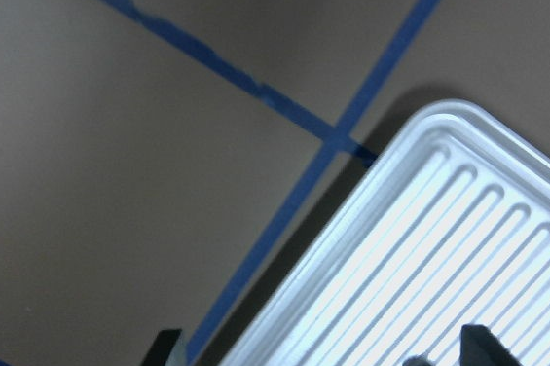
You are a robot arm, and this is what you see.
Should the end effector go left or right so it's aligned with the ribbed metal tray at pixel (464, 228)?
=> right
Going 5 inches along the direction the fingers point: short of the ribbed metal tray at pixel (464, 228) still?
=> No
